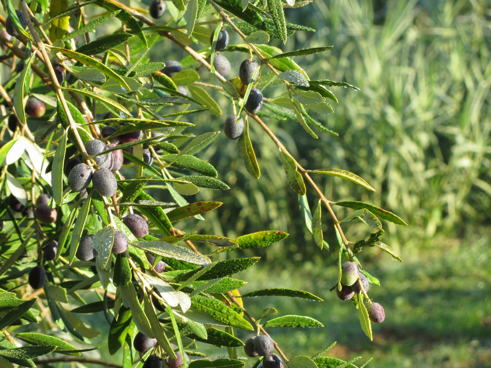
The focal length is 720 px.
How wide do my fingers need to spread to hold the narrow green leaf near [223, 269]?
approximately 1.0 cm

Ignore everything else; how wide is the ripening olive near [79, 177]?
approximately 1.8 cm

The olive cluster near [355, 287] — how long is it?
approximately 5.0 cm

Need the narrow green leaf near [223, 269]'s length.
approximately 5.6 cm

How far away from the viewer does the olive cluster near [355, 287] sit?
approximately 51.8 cm

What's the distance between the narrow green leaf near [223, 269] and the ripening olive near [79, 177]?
approximately 11.4 cm

